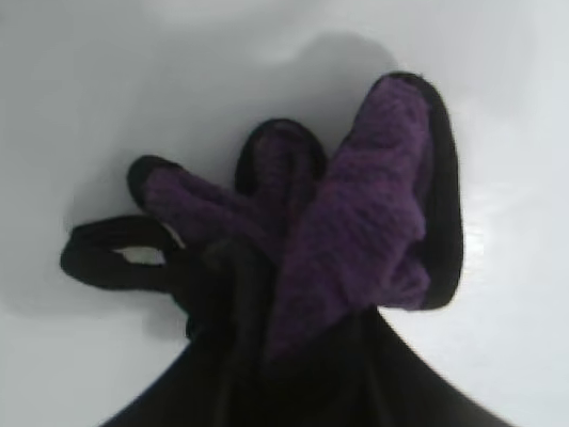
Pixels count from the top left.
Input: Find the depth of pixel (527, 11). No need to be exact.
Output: Roughly 147 millimetres.
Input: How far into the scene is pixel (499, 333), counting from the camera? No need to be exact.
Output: Roughly 172 millimetres.
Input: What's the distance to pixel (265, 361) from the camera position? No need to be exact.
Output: Roughly 92 millimetres.
